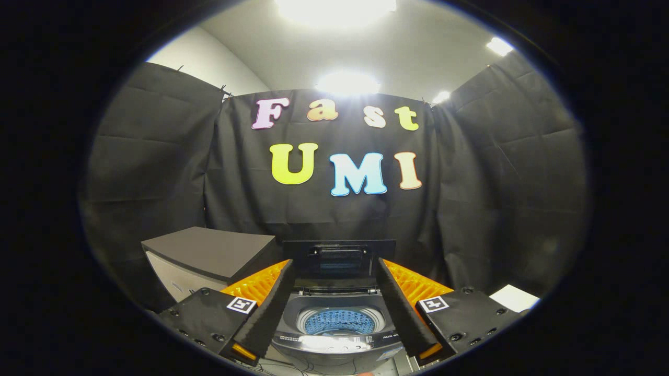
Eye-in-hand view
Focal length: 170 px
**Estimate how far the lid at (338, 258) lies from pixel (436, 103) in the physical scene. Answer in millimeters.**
My estimate is 1644 millimeters.

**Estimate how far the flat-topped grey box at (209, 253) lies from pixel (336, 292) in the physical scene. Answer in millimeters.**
My estimate is 414 millimeters.

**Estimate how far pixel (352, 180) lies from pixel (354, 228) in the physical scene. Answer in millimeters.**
My estimate is 344 millimeters.

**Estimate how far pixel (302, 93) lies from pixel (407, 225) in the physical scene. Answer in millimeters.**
My estimate is 1460 millimeters.

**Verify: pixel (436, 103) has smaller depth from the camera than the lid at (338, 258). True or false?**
False.

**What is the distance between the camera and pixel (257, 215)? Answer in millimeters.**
The depth is 1032 millimeters.

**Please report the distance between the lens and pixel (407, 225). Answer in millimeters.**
Roughly 1074 millimeters.

